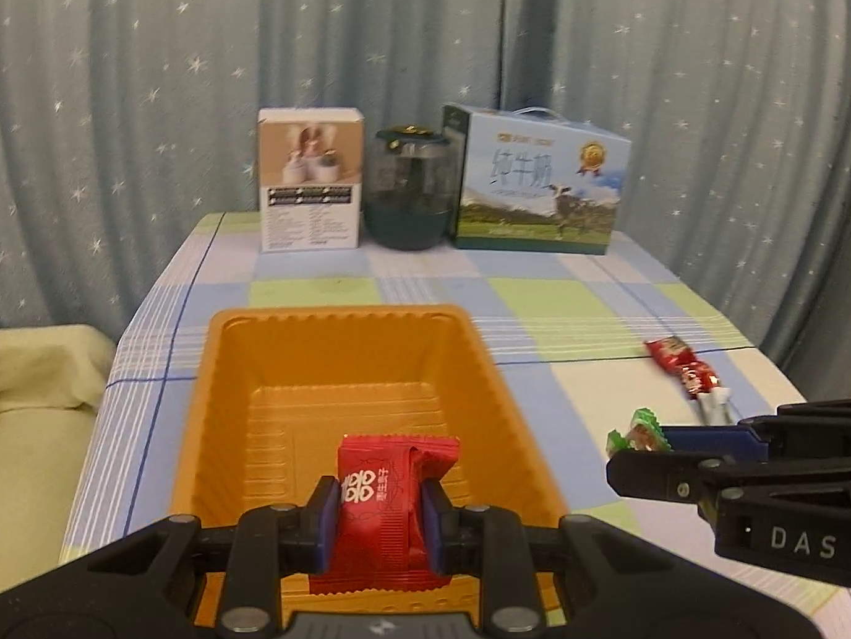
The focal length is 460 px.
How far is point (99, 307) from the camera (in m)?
0.84
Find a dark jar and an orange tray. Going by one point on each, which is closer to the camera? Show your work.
Dark jar: pixel (409, 191), depth: about 57.9 cm
Orange tray: pixel (331, 330), depth: about 37.7 cm
Compare the depths: 37.7 < 57.9
Answer: orange tray
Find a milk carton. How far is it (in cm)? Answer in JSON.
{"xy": [538, 181], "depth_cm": 59.8}
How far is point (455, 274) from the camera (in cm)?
58.2
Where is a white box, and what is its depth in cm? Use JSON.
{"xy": [310, 179], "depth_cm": 55.0}
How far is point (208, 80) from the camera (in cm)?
61.5
